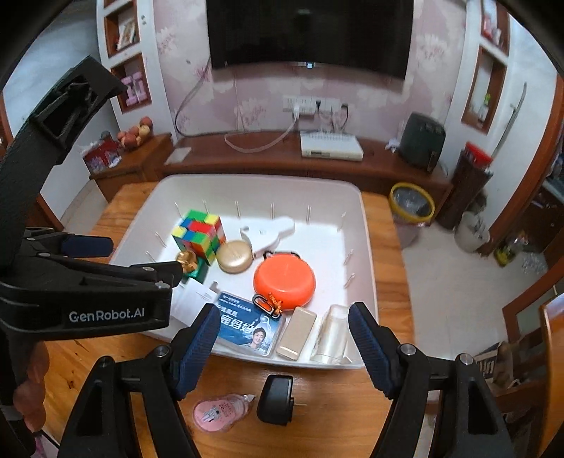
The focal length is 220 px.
[INFO] the spot at pixel <277, 142> z distance from camera (mm): 1109
[INFO] d(the pink bottle @ <220, 410>, the beige block @ <296, 333>) (mm): 124
[INFO] est. distance the low cabinet @ <247, 159> to the spot at pixel <424, 162> (mm): 969
[INFO] distance from camera to the low cabinet @ <247, 159> (mm): 1006
[INFO] the pink bottle @ <220, 410> observed depth (mm): 180
[INFO] nearest pick (the beige block @ <296, 333>, the yellow-rimmed bin @ <411, 204>): beige block
[INFO] farther one between the spot at pixel <367, 305> and the spot at pixel <467, 247>: spot at pixel <467, 247>
[INFO] depth at the spot at pixel <424, 162> (mm): 966
